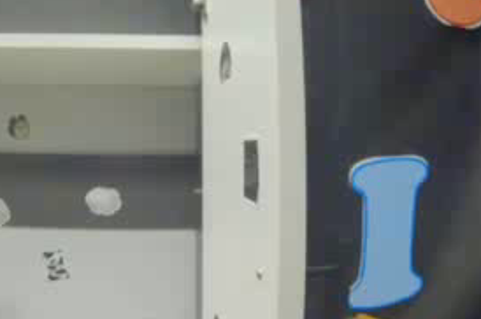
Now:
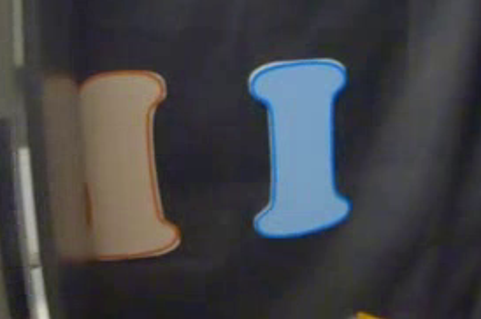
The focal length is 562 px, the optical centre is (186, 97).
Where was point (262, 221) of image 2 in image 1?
[350, 296]
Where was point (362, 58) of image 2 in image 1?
[441, 154]
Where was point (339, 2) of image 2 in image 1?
[425, 103]
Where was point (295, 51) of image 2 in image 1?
[388, 148]
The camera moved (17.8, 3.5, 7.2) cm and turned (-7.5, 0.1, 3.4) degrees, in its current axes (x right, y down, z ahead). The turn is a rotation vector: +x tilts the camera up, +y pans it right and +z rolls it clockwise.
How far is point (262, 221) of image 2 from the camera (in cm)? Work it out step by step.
In image 1: (350, 296)
Lens distortion: too large to triangulate
Depth: about 85.7 cm
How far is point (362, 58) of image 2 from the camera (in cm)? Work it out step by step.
In image 1: (441, 154)
Lens distortion: too large to triangulate
Depth: about 87.2 cm
